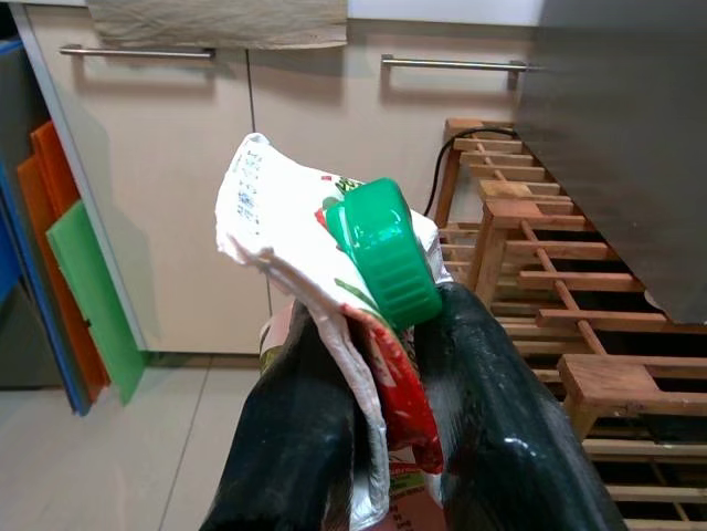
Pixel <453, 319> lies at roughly 0.071 meters from the camera.
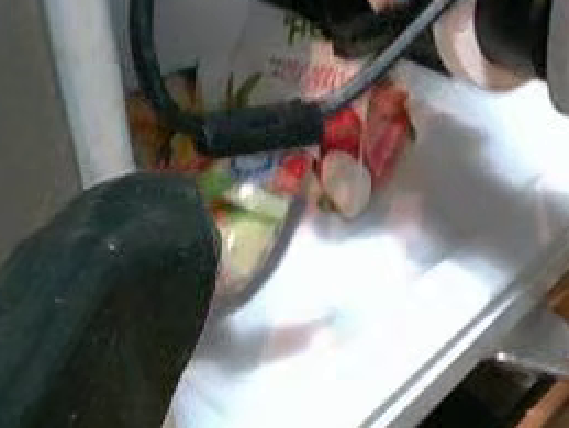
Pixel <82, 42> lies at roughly 0.139 meters from the camera.
